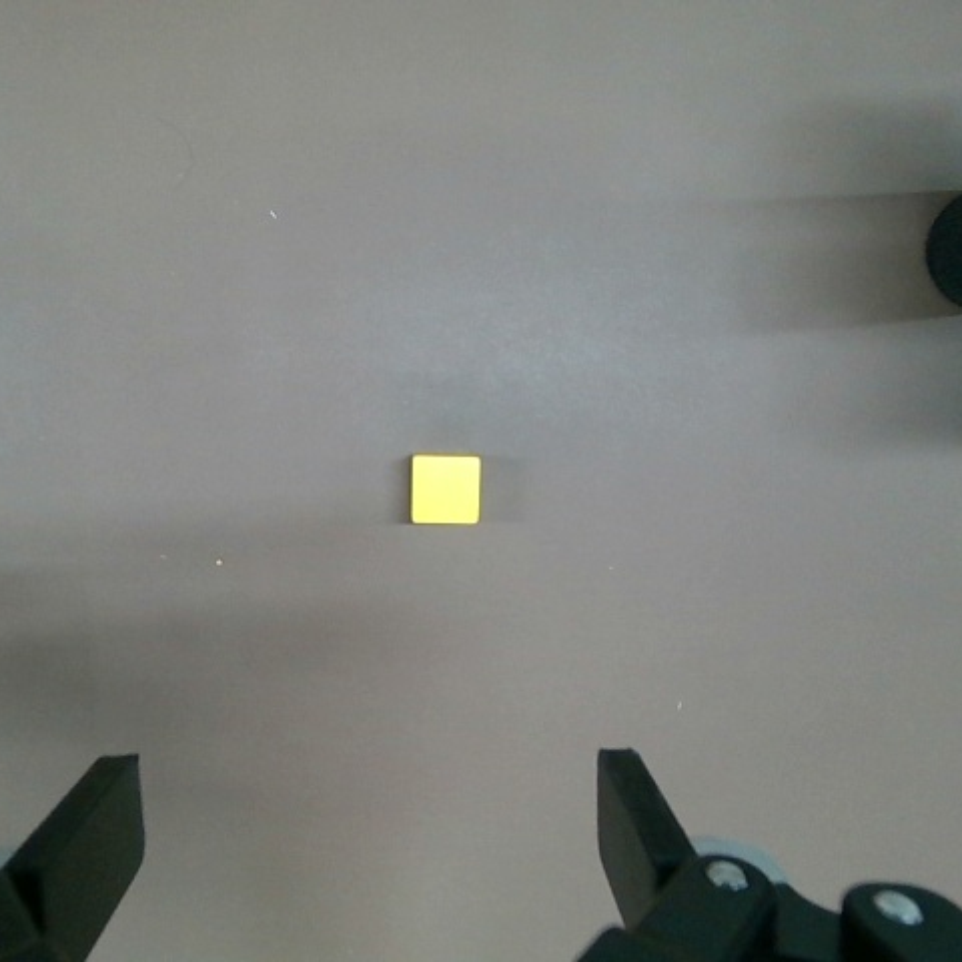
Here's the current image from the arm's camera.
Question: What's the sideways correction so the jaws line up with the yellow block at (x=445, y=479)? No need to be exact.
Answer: 3cm right

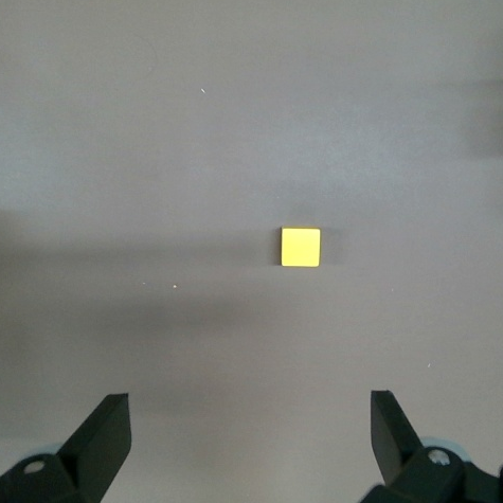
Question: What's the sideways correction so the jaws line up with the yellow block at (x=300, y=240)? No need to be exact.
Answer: 4cm right

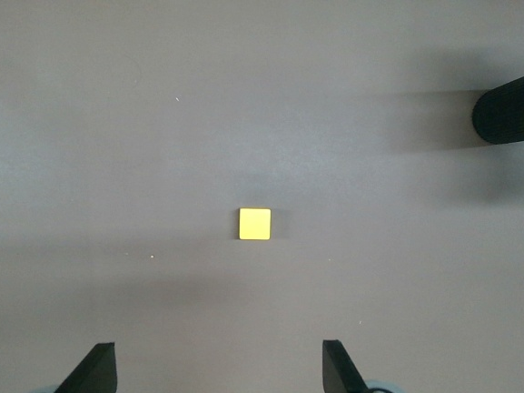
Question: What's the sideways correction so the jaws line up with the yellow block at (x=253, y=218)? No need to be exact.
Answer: 3cm right

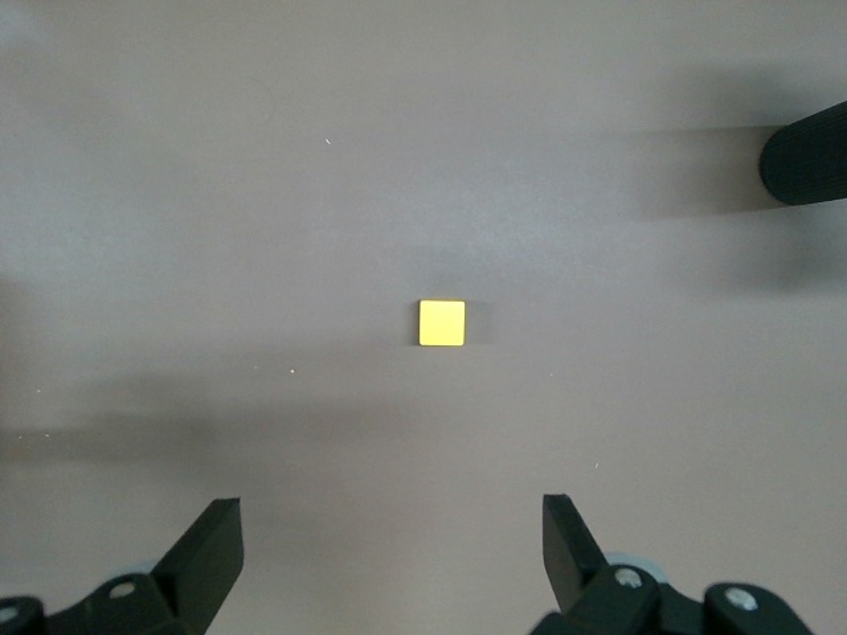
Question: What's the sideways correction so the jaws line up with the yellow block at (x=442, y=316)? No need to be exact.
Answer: 3cm right

